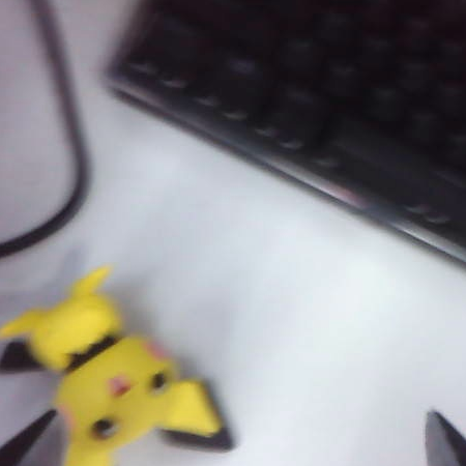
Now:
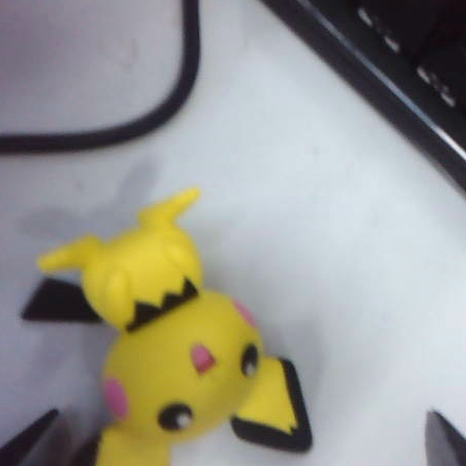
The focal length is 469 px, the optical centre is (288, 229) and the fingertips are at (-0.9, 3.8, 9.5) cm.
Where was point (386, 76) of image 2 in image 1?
[234, 140]
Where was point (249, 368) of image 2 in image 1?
[156, 388]
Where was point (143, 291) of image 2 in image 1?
[70, 344]
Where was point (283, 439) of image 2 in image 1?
[206, 442]
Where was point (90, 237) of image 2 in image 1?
[32, 311]
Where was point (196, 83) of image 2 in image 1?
[93, 180]
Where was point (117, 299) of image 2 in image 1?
[53, 353]
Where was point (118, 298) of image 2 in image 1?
[53, 352]
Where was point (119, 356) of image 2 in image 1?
[61, 391]
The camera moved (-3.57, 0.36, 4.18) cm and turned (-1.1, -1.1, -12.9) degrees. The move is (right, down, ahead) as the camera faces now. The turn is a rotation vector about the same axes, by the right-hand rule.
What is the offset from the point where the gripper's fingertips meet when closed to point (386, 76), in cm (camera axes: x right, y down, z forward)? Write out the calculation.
In image 1: (234, 140)
Lens distortion: small
Without the rotation = (234, 140) rotated by (1.1, 1.1, 12.9) degrees = (265, 122)
Parallax in x = 265 − 386 = -121 px
Pixels from centre = 265 − 288 = -23 px
Depth = (focal length × move right − pixels from centre × move ahead) ÷ parallax = (469 × (-3.57) − (-23) × 4.18) ÷ (-121) = (-1674.33 − (-96.14)) ÷ (-121) = -1578.19 ÷ (-121) = 13.0 cm
Right of the camera = (x − centre x) × depth ÷ focal length = (386 − 288) × 13.0 ÷ 469 = 2.7 cm
Down from the camera = (y − centre y) × depth ÷ focal length = (76 − 229) × 13.0 ÷ 469 = -4.2 cm
From the fingertips = (right, down, depth) − fingertips = (2.7, -4.2, 13.0) − (-0.9, 3.8, 9.5) = (3.6, -8.0, 3.5) cm
Between the fingers? no
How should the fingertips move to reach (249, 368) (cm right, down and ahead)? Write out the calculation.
In image 1: (156, 388)
Lens distortion: small
Without the rotation = (156, 388) rotated by (1.1, 1.1, 12.9) degrees = (136, 345)
Parallax in x = 136 − 249 = -113 px
Pixels from centre = 136 − 288 = -152 px
Depth = (focal length × move right − pixels from centre × move ahead) ÷ parallax = (469 × (-3.57) − (-152) × 4.18) ÷ (-113) = (-1674.33 − (-635.36)) ÷ (-113) = -1038.97 ÷ (-113) = 9.2 cm
Right of the camera = (x − centre x) × depth ÷ focal length = (249 − 288) × 9.2 ÷ 469 = -0.8 cm
Down from the camera = (y − centre y) × depth ÷ focal length = (368 − 229) × 9.2 ÷ 469 = 2.7 cm
From the fingertips = (right, down, depth) − fingertips = (-0.8, 2.7, 9.2) − (-0.9, 3.8, 9.5) = (0.1, -1.1, -0.3) cm
Between the fingers? maybe
